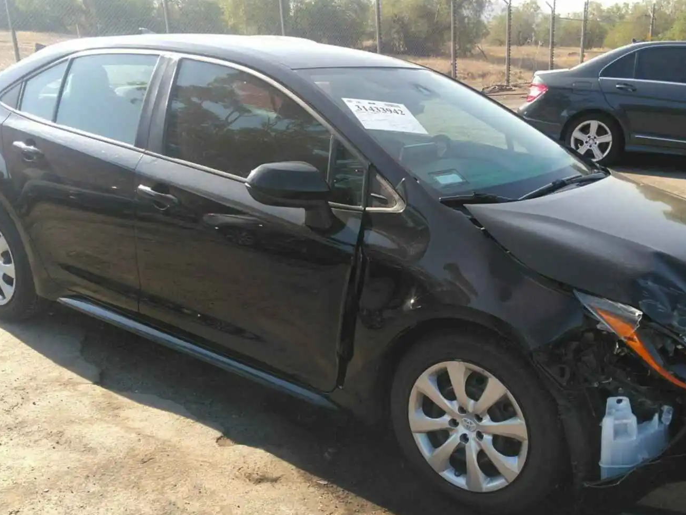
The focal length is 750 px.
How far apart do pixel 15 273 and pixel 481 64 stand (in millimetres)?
24033

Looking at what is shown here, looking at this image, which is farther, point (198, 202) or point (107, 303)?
point (107, 303)

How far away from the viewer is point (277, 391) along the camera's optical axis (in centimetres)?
329

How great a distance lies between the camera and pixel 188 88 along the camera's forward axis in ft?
12.0

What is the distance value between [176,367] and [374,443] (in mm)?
1318

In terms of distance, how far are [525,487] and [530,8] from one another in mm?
35907

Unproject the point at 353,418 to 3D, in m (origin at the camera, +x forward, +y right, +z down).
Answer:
(3.07, 0.04, 0.66)

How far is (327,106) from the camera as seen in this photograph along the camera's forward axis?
3176mm

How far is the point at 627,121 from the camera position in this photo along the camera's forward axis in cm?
892

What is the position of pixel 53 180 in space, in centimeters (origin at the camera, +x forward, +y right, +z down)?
(408, -151, -40)

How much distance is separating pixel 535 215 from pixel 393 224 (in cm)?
55

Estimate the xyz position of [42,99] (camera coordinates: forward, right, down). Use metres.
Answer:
(4.37, -1.67, -0.88)

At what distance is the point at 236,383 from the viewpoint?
3921mm

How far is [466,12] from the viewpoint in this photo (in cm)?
3344

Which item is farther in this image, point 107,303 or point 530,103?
point 530,103

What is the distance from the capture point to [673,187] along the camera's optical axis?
8.17 metres

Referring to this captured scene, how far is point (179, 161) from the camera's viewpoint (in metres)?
3.56

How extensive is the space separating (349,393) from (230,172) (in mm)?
1114

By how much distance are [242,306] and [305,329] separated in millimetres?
362

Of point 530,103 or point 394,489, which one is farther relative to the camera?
point 530,103

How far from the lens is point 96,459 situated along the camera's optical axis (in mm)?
3249

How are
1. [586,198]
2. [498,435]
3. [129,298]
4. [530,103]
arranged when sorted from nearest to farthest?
[498,435]
[586,198]
[129,298]
[530,103]

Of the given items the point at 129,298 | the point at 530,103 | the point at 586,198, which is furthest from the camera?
the point at 530,103
